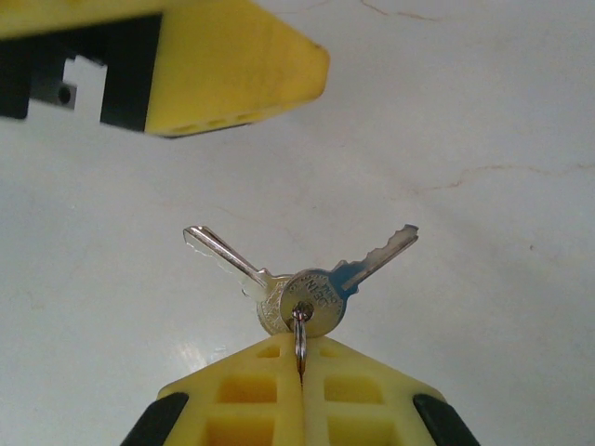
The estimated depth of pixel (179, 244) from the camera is 23 cm.
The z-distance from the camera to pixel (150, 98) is 12 cm.
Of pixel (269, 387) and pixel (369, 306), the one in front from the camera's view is pixel (269, 387).
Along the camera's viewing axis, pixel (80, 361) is 22 cm out.
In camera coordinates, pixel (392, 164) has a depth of 19 cm.
